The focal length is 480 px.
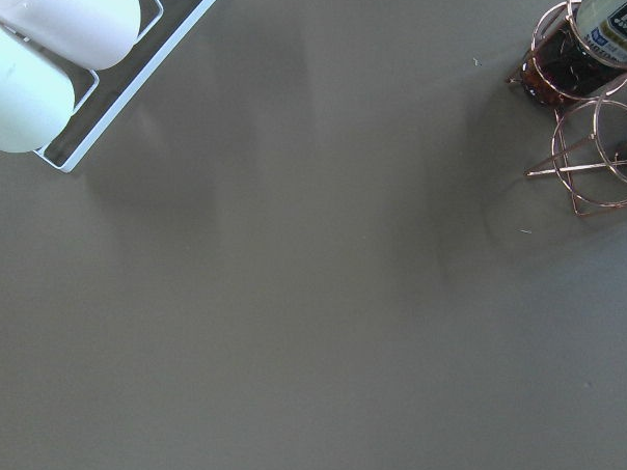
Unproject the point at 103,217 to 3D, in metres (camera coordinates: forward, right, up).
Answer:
(0.428, -0.186, 0.016)

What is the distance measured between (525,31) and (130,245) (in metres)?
0.414

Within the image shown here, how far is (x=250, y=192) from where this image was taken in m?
0.431

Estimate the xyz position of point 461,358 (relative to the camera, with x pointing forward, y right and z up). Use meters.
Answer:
(0.414, 0.127, -0.106)

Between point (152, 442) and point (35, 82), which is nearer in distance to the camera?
point (35, 82)

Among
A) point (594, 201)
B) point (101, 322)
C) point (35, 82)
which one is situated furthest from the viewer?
point (101, 322)

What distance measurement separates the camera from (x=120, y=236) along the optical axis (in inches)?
16.76

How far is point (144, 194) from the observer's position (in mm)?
431

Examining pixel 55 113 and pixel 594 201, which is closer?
pixel 55 113

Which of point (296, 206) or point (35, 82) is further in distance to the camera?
point (296, 206)

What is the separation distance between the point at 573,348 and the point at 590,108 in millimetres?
219

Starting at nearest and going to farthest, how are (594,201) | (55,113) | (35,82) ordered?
(35,82)
(55,113)
(594,201)

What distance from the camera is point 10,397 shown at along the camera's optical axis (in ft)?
1.336

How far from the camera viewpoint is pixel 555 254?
0.426 meters

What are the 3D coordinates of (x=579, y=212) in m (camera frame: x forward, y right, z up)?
(0.431, 0.239, 0.020)

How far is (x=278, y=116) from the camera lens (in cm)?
44.1

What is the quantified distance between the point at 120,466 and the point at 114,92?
32.5 centimetres

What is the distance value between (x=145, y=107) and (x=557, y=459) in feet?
1.549

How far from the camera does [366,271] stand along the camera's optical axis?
1.387 ft

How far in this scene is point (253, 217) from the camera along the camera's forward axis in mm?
428

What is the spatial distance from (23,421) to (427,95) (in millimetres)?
452

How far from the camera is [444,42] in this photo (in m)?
0.451

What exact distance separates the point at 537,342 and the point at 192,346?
29.7 centimetres
